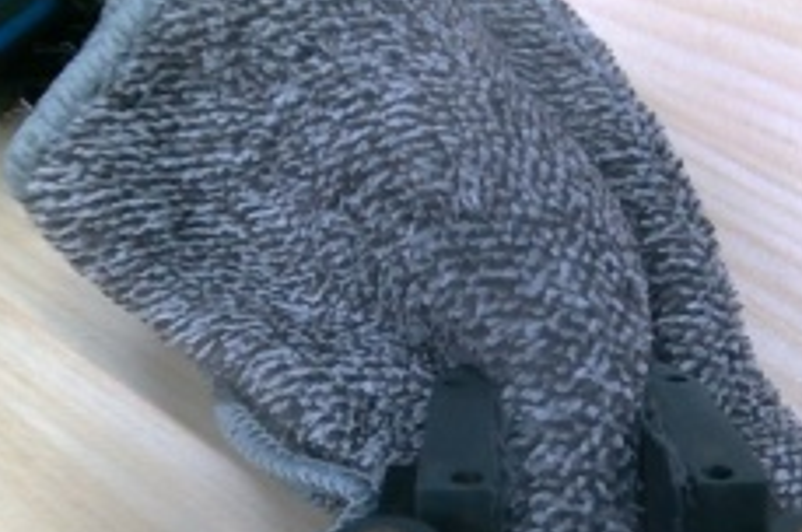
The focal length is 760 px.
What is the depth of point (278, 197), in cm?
10.1
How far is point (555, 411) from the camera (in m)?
0.090
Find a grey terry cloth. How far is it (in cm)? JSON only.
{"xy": [341, 159], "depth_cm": 9.8}
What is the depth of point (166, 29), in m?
0.091
